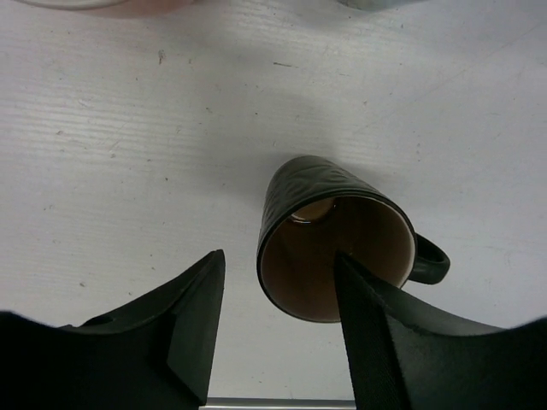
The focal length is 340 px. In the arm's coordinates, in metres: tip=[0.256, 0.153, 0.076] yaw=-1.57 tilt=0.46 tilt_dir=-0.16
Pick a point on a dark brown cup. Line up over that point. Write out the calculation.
Dark brown cup: pixel (321, 211)
Where the gripper would land: (269, 194)
Offset right in the image ≈ 0.032 m
Offset up in the image ≈ -0.011 m
Image right, in the arm's axes = (cos(yaw), sin(yaw)) = (cos(-1.57), sin(-1.57)) = (0.001, -1.000)
Image up, in the arm's axes = (-sin(yaw), cos(yaw)) = (1.000, 0.001)
Move = offset right × image right + offset up × image up = 0.032 × (0.001, -1.000) + (-0.011) × (1.000, 0.001) = (-0.011, -0.032) m
New position = tip + move = (0.256, 0.153) + (-0.011, -0.032) = (0.245, 0.121) m
Length of the move = √((-0.011)² + (-0.032)²) = 0.034 m
Lined up before moving (within 0.02 m)? 0.034 ≥ 0.02, so no
